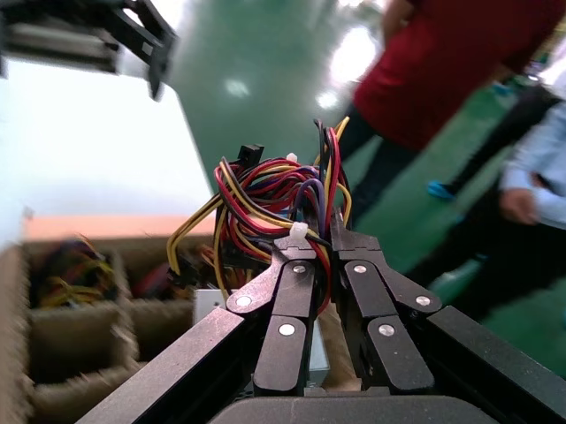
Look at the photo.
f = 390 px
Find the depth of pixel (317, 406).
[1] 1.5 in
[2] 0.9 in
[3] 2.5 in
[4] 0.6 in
[3]
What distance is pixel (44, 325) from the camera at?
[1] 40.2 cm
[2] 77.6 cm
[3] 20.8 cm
[1]
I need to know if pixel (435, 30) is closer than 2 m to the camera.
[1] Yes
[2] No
[1]
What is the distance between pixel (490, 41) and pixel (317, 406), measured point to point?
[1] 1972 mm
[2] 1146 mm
[2]
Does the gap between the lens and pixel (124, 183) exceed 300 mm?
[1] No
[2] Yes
[2]
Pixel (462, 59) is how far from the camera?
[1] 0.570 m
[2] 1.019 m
[2]
